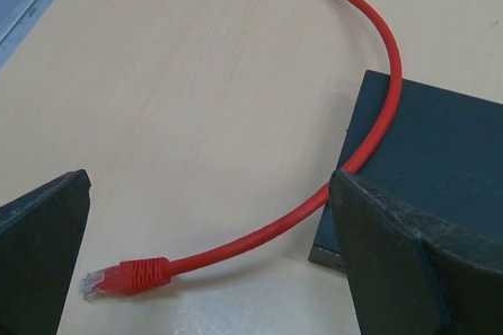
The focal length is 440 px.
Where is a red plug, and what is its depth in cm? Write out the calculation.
Location: (129, 278)
Edge pixels: (123, 262), (127, 296)
Span in pixels = sqrt((127 - 123)^2 + (296 - 262)^2) = 34 px
Physical span: about 1.5 cm
Distance from the camera = focal length * physical span / span in pixels = 440 * 1.5 / 34 = 19.4 cm
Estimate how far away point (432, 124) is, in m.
0.212
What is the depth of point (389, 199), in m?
0.114
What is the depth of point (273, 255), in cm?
20.5
